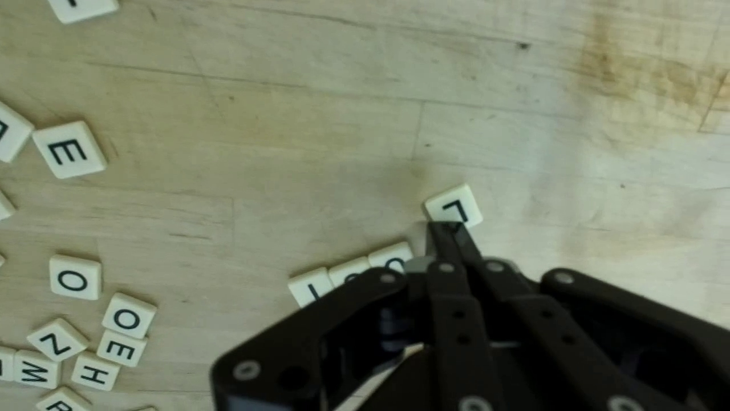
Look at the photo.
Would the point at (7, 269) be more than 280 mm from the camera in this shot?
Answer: No
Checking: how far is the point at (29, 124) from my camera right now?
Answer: About 148 mm
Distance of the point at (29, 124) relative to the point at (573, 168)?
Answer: About 203 mm
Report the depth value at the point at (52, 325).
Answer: About 187 mm
